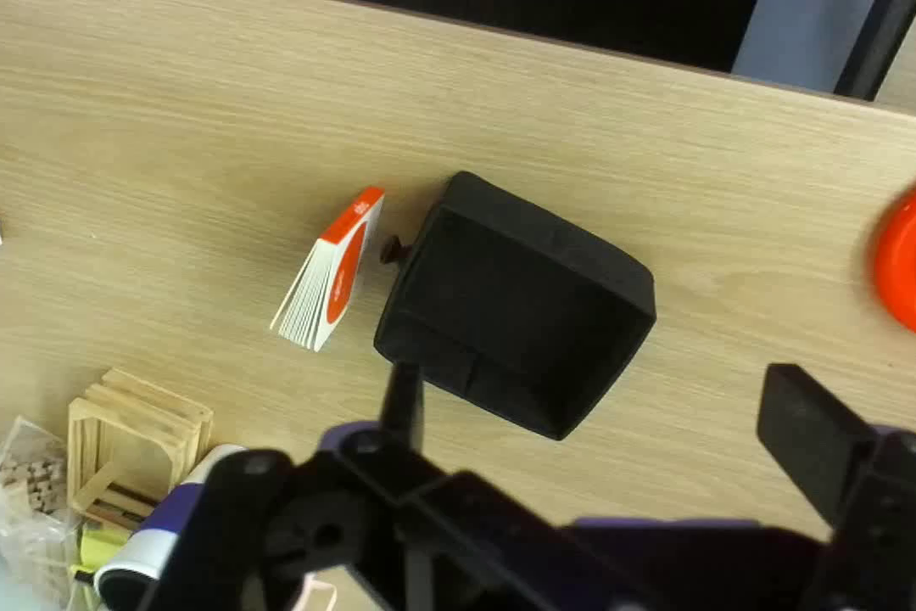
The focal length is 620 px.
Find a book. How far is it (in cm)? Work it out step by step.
Location: (335, 271)
Edge pixels: (293, 343), (378, 189)
Apparent span = √((378 - 293)² + (343 - 189)²) = 176 px
Physical span ≈ 12.7 cm
Depth = focal length × physical span / apparent span = 620 × 12.7 / 176 = 44.7 cm
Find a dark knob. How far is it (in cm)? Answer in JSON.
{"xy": [395, 249], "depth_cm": 45.2}
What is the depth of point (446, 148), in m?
0.44
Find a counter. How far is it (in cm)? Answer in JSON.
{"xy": [743, 213], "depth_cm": 43.2}
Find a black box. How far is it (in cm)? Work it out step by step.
Location: (522, 292)
Edge pixels: (387, 244), (625, 367)
Apparent span = √((625 - 387)² + (367 - 244)²) = 268 px
Physical span ≈ 19.3 cm
Depth = focal length × physical span / apparent span = 620 × 19.3 / 268 = 44.6 cm
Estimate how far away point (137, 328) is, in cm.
57.9
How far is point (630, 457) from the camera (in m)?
0.55
